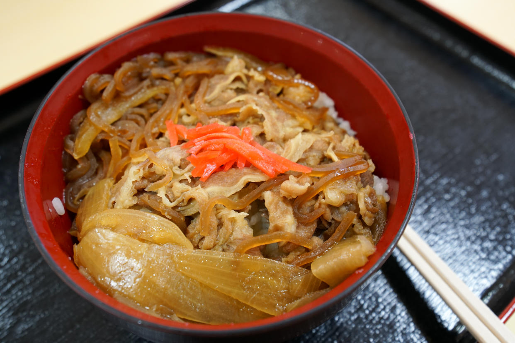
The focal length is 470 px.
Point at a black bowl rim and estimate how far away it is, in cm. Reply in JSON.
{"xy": [244, 329], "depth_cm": 16.9}
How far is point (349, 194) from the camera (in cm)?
22.0
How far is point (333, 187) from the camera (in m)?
0.22
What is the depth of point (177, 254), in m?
0.20
